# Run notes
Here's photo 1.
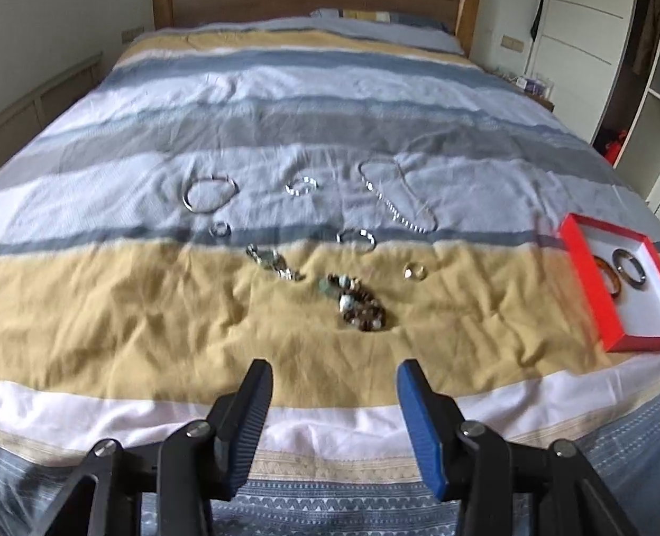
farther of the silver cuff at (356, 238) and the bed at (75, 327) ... the silver cuff
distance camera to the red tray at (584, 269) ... 12.6 inches
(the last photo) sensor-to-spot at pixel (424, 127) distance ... 22.0 inches
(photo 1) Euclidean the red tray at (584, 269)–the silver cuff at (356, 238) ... 11.7 inches
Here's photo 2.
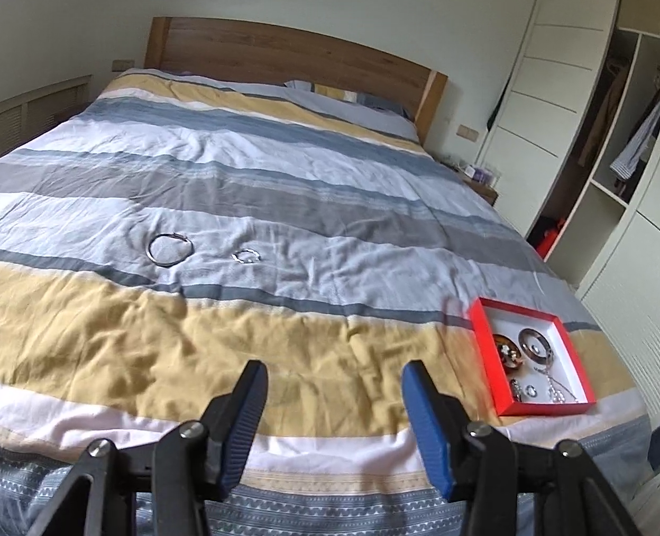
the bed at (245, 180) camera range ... 27.1 inches
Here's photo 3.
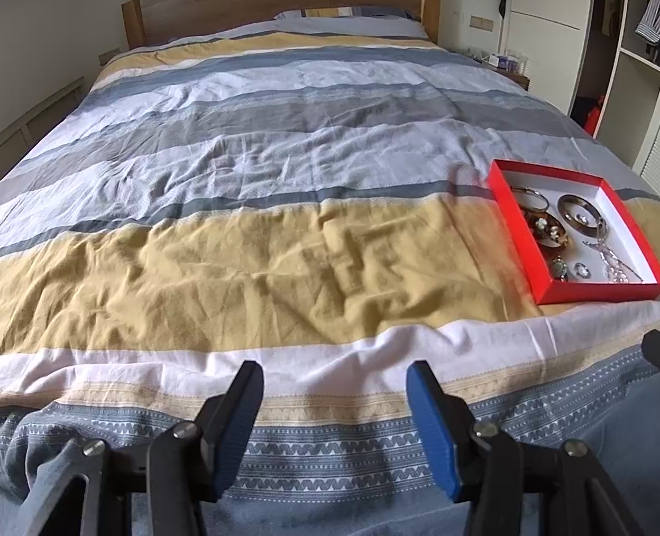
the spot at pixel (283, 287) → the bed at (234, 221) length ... 4.5 inches
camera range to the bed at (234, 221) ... 13.2 inches
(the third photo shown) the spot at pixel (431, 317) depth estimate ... 10.0 inches
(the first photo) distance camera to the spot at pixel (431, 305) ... 11.2 inches
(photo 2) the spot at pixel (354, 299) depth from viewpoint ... 18.2 inches
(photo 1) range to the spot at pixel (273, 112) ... 22.2 inches
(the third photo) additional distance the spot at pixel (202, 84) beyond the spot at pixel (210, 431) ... 28.4 inches
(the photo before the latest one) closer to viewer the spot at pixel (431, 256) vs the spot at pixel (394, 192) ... the spot at pixel (431, 256)
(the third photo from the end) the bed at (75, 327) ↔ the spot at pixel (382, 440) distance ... 11.2 inches
